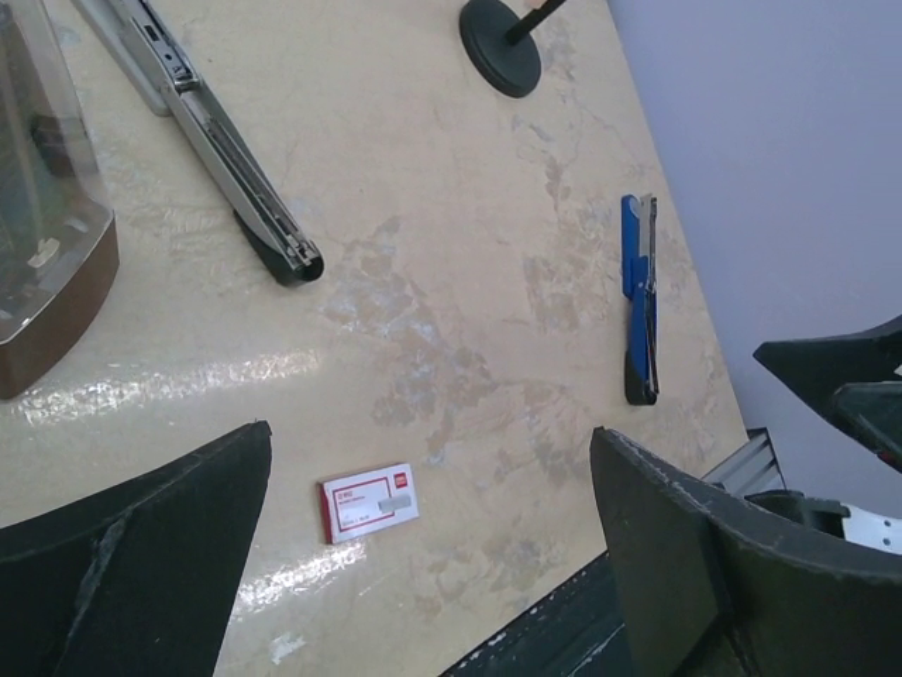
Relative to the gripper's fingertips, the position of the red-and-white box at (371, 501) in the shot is lower.
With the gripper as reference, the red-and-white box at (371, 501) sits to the left.
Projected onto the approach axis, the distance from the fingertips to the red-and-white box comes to 8.4 cm.
